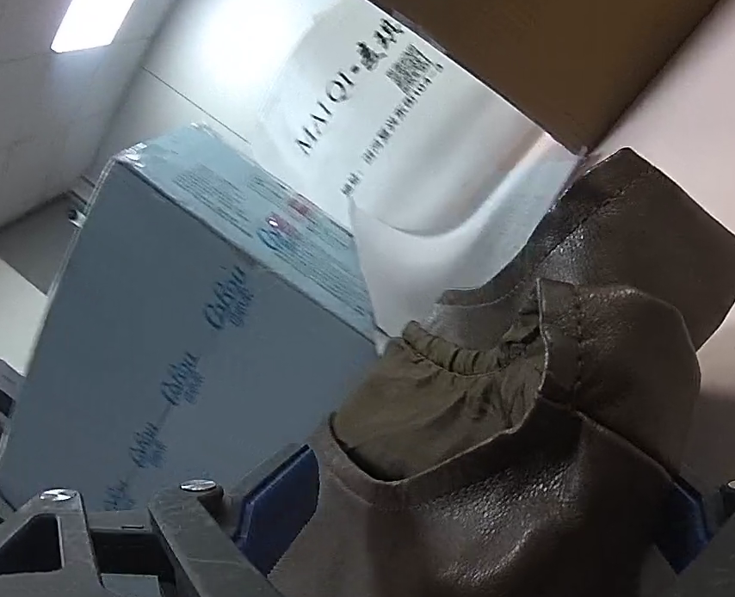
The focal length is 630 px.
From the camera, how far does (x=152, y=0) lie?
378.0 cm

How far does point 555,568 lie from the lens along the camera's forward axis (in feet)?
0.33

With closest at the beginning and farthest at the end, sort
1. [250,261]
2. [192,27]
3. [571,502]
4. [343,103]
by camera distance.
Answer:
[571,502] < [250,261] < [343,103] < [192,27]

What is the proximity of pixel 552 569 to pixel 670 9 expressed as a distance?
0.41 m

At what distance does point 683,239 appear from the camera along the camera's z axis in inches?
5.05

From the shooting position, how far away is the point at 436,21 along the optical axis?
1.352ft

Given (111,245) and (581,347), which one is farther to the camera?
(111,245)

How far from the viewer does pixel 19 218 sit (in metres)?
4.02

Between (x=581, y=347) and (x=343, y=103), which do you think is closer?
(x=581, y=347)

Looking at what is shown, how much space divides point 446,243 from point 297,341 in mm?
192

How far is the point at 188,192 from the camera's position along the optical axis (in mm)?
476

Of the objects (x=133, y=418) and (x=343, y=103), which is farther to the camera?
(x=343, y=103)

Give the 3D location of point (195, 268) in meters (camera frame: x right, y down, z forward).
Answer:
(-0.136, -0.023, 0.499)

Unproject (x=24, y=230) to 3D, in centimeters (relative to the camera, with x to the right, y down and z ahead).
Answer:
(-237.1, -45.9, 396.4)

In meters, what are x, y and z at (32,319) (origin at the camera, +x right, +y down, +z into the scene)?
(-2.016, 0.120, 3.485)

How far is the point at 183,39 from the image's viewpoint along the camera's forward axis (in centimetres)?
412.0

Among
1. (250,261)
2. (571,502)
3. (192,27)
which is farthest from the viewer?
(192,27)

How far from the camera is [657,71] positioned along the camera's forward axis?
1.303 ft

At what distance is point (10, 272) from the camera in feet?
11.94

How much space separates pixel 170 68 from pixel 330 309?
428.6cm

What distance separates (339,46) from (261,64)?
3625 mm

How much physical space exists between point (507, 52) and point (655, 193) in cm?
31.9

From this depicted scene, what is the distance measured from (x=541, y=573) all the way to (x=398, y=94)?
644mm
